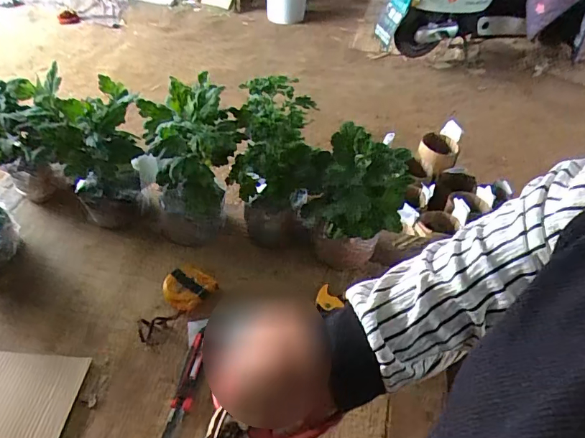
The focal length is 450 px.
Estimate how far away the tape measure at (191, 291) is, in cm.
79.1
